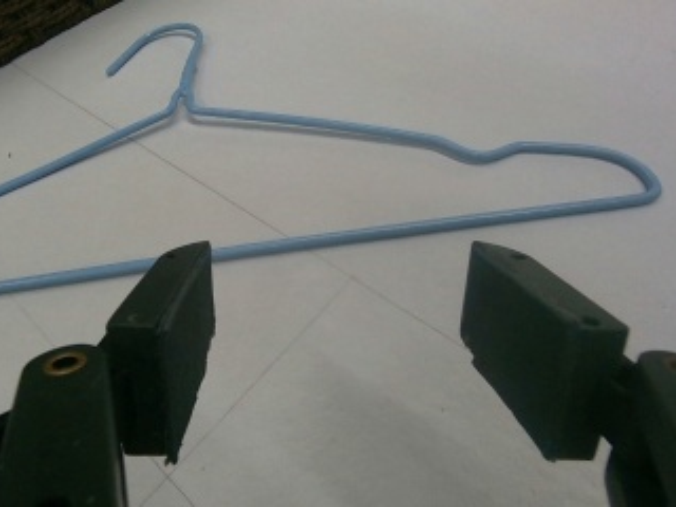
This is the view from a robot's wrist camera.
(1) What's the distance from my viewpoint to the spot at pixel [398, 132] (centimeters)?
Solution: 22.2 centimeters
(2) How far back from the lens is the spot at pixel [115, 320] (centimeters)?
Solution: 7.0 centimeters
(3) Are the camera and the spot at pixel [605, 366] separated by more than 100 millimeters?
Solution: no
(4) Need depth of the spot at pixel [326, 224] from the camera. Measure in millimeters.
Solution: 194 millimeters
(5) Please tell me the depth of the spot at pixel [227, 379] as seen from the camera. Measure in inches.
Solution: 6.1 inches
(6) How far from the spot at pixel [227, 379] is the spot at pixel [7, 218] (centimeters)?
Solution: 14.2 centimeters
